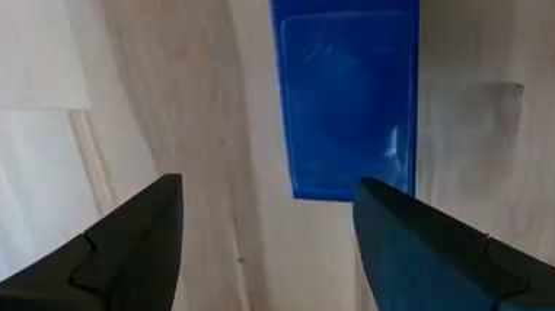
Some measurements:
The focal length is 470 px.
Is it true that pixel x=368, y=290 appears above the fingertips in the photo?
No
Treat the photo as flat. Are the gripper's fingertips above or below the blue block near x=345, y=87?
Below
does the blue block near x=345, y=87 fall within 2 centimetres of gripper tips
No
